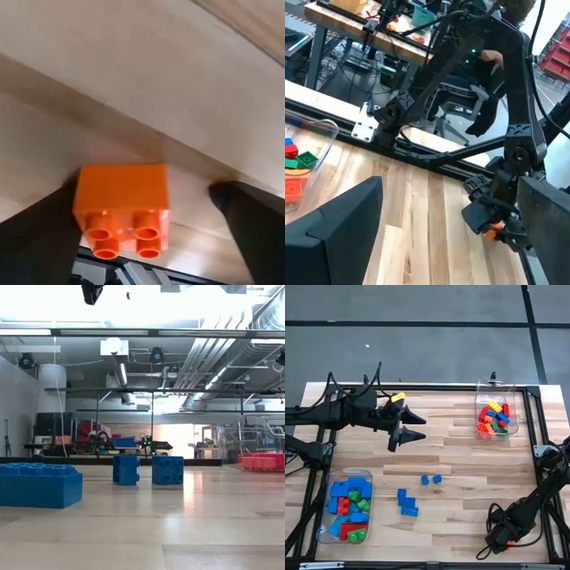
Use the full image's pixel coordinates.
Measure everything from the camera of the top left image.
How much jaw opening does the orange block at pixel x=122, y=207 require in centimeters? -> 2.9 centimeters.
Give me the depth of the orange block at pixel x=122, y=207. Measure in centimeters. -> 7.6 centimeters.
